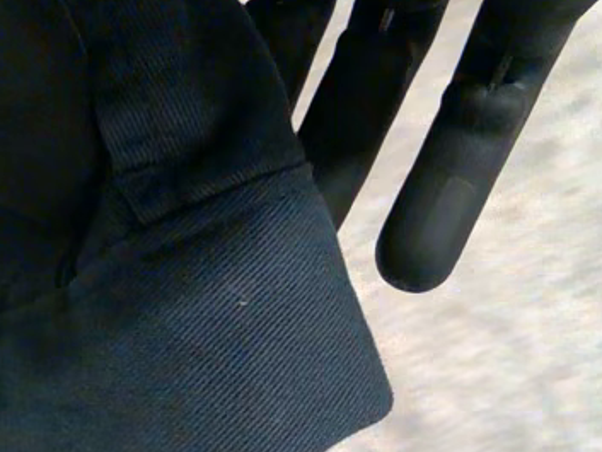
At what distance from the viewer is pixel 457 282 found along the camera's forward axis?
0.701m

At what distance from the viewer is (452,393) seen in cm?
70.1

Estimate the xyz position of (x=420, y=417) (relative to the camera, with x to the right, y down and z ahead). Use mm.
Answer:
(123, 199, 711)

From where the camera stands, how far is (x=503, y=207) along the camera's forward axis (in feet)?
2.257

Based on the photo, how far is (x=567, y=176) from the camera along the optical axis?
2.196ft

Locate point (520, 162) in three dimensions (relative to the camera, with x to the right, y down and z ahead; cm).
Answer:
(20.9, -5.9, 68.3)

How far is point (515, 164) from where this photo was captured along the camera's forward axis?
2.248ft

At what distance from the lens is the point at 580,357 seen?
66.2 cm

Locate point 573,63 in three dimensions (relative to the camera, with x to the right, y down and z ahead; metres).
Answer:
(0.250, -0.149, 0.670)

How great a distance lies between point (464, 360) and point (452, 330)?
3.3 cm

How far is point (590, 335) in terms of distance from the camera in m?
0.660

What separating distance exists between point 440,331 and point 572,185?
0.186 meters

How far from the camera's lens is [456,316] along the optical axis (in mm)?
701

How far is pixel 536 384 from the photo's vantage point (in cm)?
67.5
